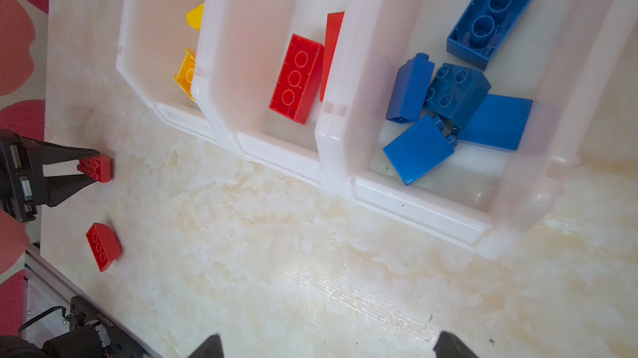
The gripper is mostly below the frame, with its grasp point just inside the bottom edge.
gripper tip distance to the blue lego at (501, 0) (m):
0.221
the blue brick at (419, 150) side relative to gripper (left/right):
right
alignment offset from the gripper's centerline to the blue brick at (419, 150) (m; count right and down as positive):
0.066, -0.036
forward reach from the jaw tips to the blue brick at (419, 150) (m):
0.116
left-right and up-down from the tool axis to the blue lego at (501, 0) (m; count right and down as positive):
0.115, -0.122
